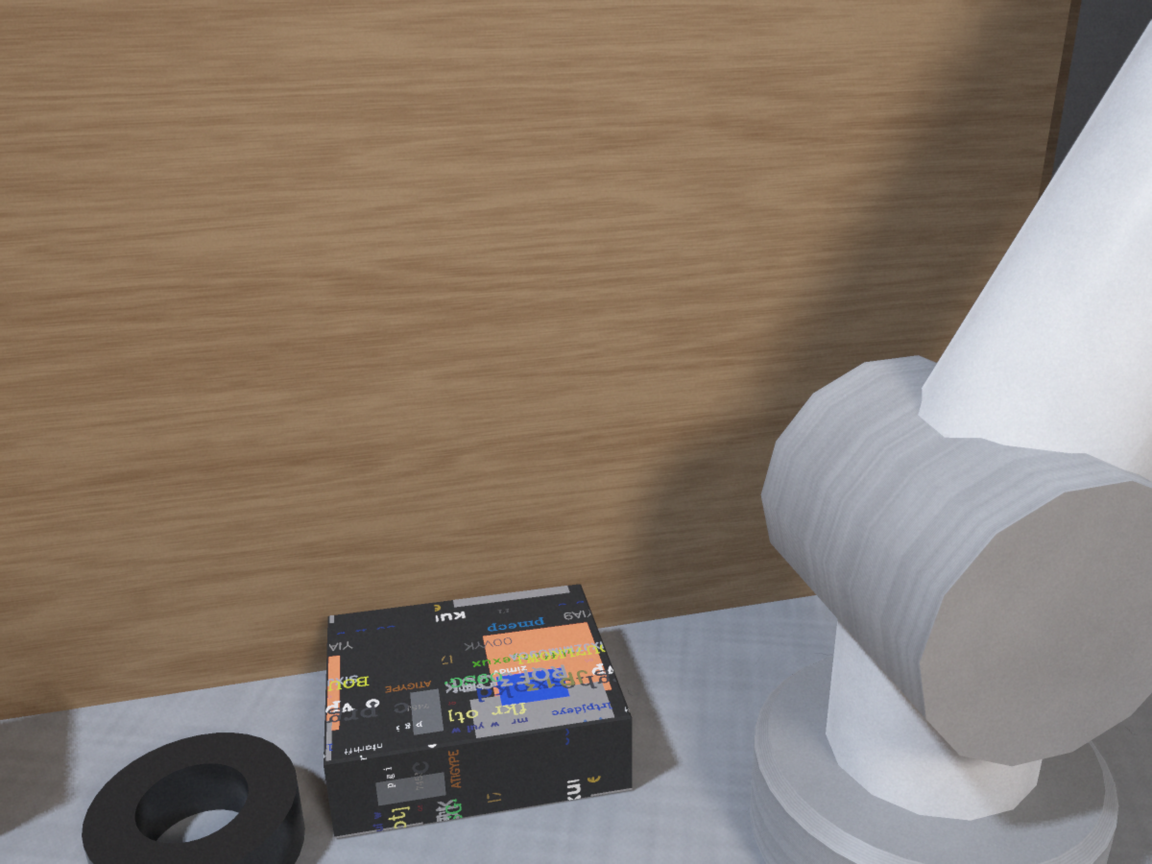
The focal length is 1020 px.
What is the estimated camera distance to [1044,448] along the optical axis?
235 mm

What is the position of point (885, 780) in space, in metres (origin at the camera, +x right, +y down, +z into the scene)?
(0.083, 0.094, 0.275)

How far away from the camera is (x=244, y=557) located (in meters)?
0.364

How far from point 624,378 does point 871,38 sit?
14.1 centimetres

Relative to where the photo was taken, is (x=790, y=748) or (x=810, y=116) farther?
(x=810, y=116)

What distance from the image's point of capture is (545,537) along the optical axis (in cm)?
38.9

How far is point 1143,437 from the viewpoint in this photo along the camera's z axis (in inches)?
9.14

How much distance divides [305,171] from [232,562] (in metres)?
0.141

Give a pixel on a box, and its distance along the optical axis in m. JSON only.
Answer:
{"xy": [469, 709], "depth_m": 0.322}

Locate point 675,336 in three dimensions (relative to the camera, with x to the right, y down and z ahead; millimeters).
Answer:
(36, -34, 368)

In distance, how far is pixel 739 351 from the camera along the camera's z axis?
37.7cm

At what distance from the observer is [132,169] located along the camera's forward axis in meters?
0.306

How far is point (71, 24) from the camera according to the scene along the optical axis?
28.7 centimetres

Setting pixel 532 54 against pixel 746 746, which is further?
pixel 746 746

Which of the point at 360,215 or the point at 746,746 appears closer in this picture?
the point at 360,215

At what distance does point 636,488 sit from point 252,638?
0.503 feet

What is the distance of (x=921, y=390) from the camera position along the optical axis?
269mm

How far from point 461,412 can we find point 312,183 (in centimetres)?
9.2
